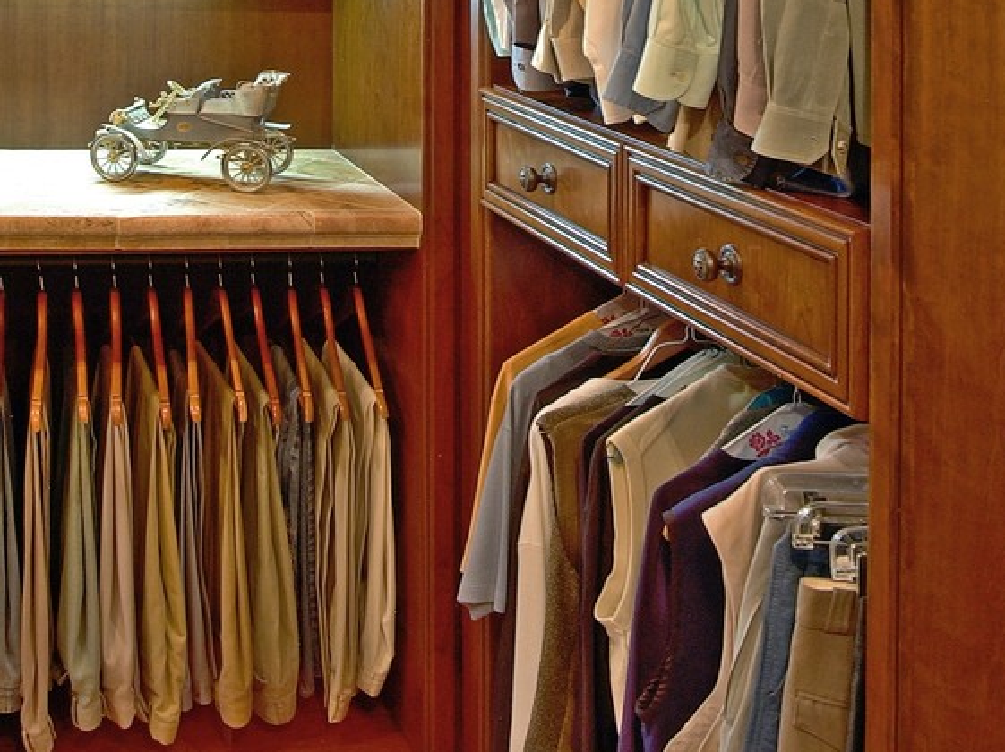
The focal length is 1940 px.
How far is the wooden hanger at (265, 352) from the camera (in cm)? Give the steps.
Opposite edges: (252, 275), (279, 425)
Physical size ≈ 26.6 cm
Size in the image = sqrt((279 - 252)^2 + (425 - 275)^2) = 152 px
Distance = focal length * physical size / size in the image = 1940 * 26.6 / 152 = 339.5 cm
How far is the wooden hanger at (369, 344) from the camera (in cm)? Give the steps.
Opposite edges: (354, 271), (385, 416)
Physical size ≈ 26.7 cm
Size in the image = sqrt((385 - 354)^2 + (416 - 271)^2) = 148 px
Distance = focal length * physical size / size in the image = 1940 * 26.7 / 148 = 350.0 cm
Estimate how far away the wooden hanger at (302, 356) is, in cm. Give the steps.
Opposite edges: (290, 271), (308, 423)
Physical size ≈ 26.8 cm
Size in the image = sqrt((308 - 290)^2 + (423 - 271)^2) = 153 px
Distance = focal length * physical size / size in the image = 1940 * 26.8 / 153 = 339.8 cm
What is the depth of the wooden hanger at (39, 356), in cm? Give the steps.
Opposite edges: (42, 279), (35, 433)
Physical size ≈ 25.7 cm
Size in the image = sqrt((42 - 35)^2 + (433 - 279)^2) = 154 px
Distance = focal length * physical size / size in the image = 1940 * 25.7 / 154 = 323.8 cm
